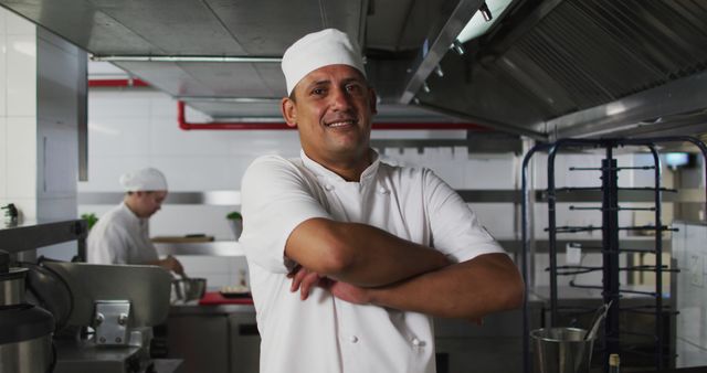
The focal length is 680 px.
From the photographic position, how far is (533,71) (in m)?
3.26

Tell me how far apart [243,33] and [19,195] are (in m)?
1.18

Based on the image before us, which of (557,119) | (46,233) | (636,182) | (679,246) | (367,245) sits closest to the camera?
(367,245)

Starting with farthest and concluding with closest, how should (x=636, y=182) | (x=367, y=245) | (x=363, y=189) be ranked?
(x=636, y=182) → (x=363, y=189) → (x=367, y=245)

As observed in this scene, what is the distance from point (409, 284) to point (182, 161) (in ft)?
15.3

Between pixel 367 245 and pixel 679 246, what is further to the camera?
pixel 679 246

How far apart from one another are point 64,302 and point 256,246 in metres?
1.25

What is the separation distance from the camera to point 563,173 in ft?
16.0

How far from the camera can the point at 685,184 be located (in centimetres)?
607

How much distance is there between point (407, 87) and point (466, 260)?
6.14ft

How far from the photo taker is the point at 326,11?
7.33 ft

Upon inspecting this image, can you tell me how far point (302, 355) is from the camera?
126cm

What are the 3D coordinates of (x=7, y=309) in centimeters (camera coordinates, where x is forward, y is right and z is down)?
(162, -83, 29)

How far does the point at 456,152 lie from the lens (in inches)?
200

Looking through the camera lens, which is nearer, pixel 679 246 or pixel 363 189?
pixel 363 189

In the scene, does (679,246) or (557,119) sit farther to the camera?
(557,119)

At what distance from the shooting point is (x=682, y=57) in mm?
2227

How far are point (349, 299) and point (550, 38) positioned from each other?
1.94m

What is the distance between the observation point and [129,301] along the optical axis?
2352 millimetres

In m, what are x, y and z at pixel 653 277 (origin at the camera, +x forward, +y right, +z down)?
(5.99, 2.65, 0.81)

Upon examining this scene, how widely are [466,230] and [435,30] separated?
1.03m

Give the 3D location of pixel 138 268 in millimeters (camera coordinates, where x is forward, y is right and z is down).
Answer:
(2314, -734, 281)

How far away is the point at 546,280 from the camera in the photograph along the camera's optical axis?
16.5 feet
